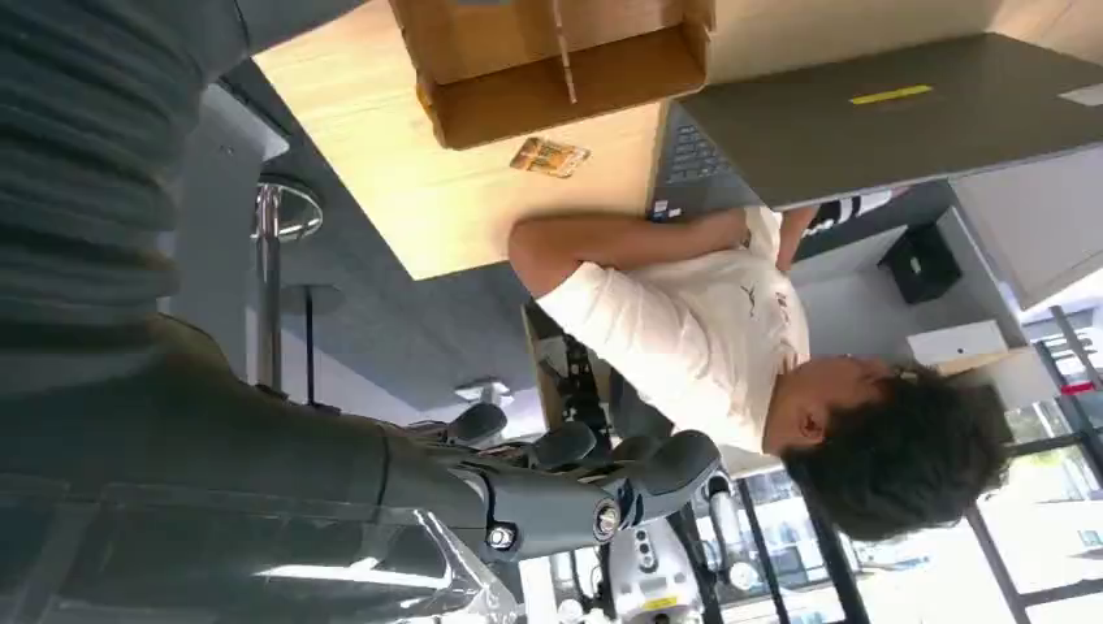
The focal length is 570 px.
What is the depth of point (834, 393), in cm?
73.4
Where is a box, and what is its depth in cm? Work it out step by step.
Pixel: (530, 65)
Edges: (418, 74), (705, 74)
Size in the image = 705 - 418 = 287 px
Actual size: about 20.8 cm
Depth = focal length * actual size / size in the image = 570 * 20.8 / 287 = 41.3 cm
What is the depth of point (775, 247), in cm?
89.5
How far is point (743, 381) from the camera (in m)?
0.802
